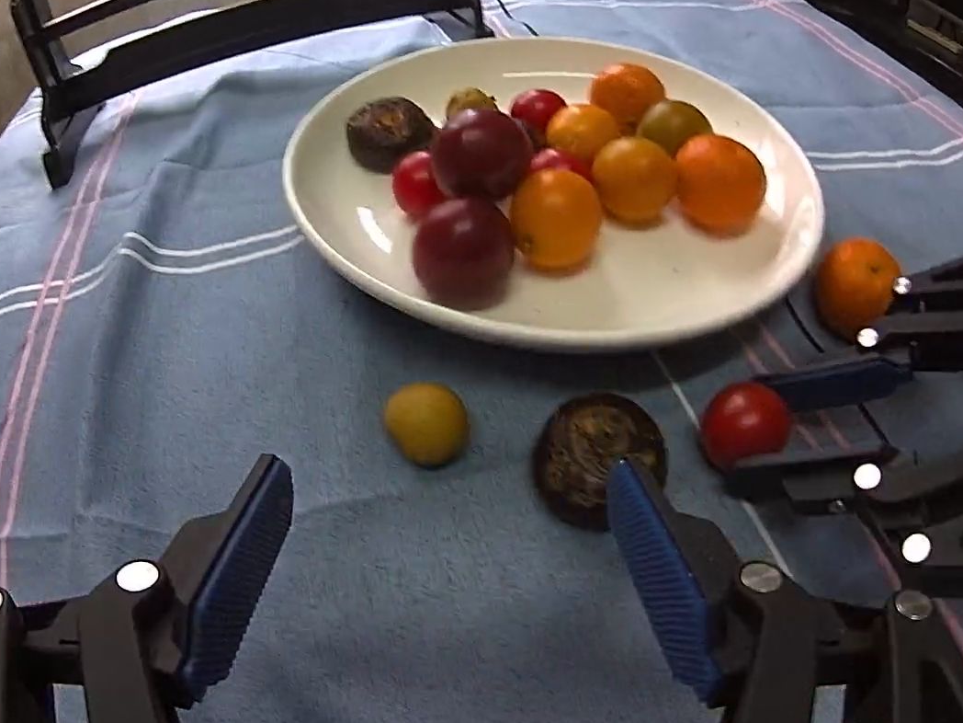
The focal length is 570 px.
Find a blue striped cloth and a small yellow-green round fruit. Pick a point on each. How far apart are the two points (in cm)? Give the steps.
Blue striped cloth: at (448, 716), depth ≈ 12.3 cm
Small yellow-green round fruit: at (423, 417), depth ≈ 16.9 cm
Gap in the image plane ≈ 7.6 cm
Depth gap = 16.9 − 12.3 = 4.6 cm
Straight-line distance = √(gap in the image plane² + depth gap²) = √(7.6² + 4.6²) = 8.9 cm
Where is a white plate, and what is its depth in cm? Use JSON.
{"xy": [663, 284], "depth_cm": 21.8}
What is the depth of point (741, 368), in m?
0.20
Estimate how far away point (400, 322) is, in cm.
22.0
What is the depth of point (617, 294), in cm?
21.6
